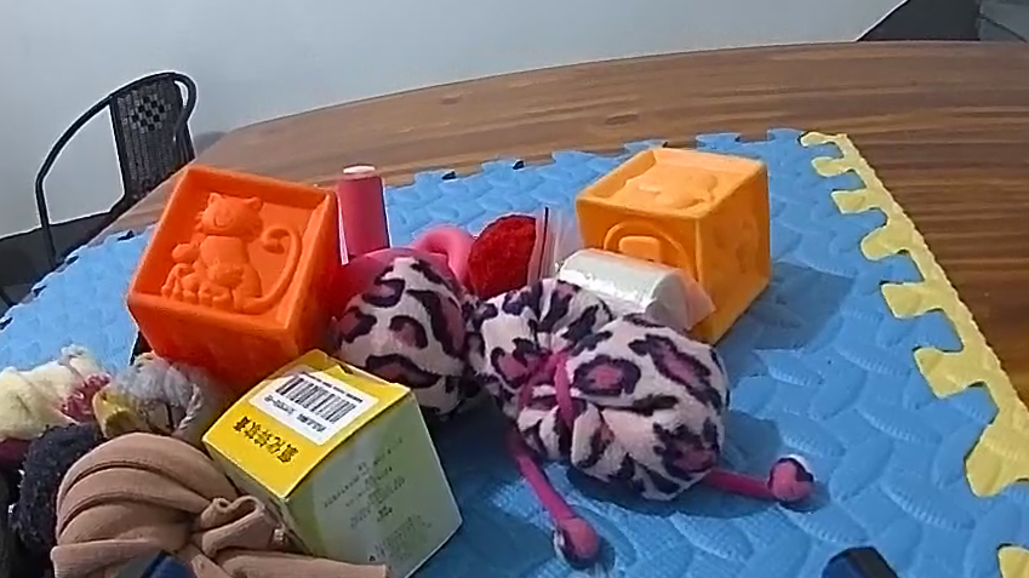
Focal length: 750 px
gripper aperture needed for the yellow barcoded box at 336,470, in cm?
It's about 4.6 cm across.
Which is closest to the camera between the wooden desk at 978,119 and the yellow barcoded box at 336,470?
That would be the yellow barcoded box.
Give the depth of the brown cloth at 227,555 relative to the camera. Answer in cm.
About 16.6 cm.
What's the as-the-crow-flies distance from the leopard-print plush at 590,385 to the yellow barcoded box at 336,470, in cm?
They're about 7.1 cm apart.
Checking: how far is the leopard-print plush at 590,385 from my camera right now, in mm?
199 mm, roughly.
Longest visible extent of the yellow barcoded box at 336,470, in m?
Somewhere around 0.067 m.
